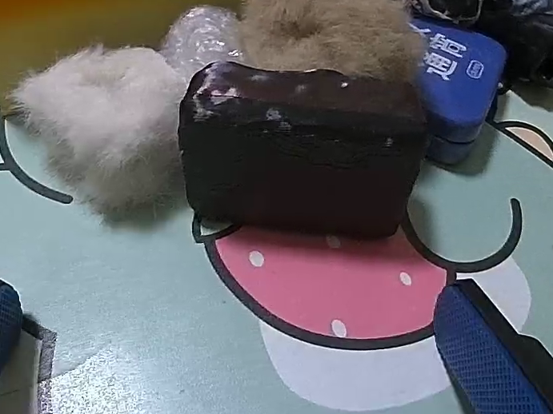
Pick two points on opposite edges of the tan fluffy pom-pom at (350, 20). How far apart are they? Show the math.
Actual size ≈ 5.2 cm
Opposite edges: (240, 10), (412, 27)
Size in the image = √((412 − 240)² + (27 − 10)²) = 173 px
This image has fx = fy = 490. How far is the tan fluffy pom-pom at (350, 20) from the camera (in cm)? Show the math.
Depth = focal length × actual size / size in the image = 490 × 5.2 / 173 = 14.7 cm
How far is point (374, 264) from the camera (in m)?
0.13
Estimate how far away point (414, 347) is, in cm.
10.9
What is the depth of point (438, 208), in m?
0.14
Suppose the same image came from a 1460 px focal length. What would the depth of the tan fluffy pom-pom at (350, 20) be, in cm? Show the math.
Depth = focal length × actual size / size in the image = 1460 × 5.2 / 173 = 43.9 cm
